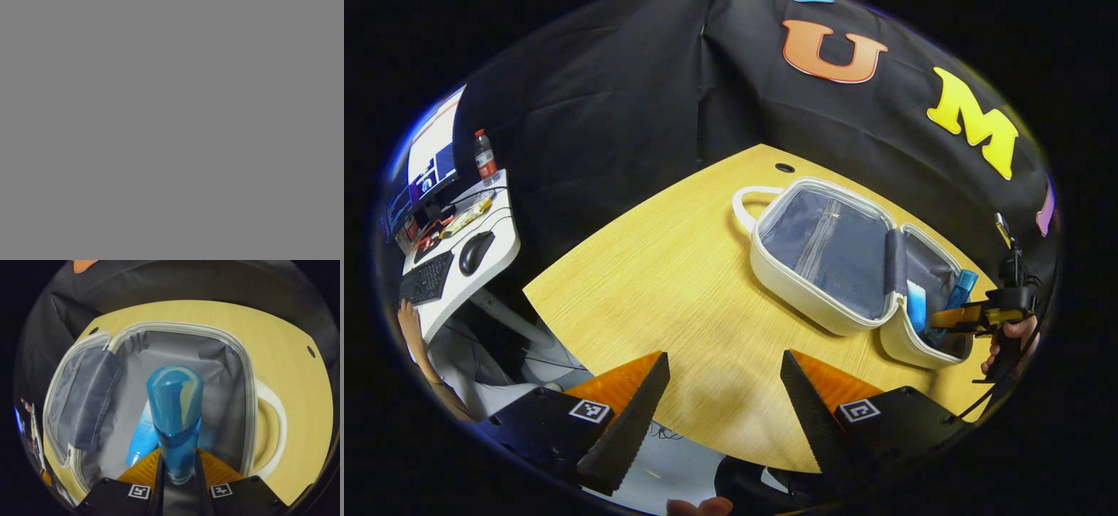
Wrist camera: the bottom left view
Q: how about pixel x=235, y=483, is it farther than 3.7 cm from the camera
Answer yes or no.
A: Yes
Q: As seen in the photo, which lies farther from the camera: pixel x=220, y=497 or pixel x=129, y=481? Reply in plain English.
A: Pixel x=129, y=481 is deeper.
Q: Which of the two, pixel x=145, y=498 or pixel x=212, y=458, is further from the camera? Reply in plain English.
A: That's pixel x=212, y=458.
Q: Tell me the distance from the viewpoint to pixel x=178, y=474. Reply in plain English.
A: About 11 cm from the camera.
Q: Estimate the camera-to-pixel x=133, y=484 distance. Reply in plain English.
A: Roughly 7 cm from the viewpoint.
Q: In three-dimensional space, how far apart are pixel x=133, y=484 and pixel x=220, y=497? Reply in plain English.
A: I'd say 5 cm.
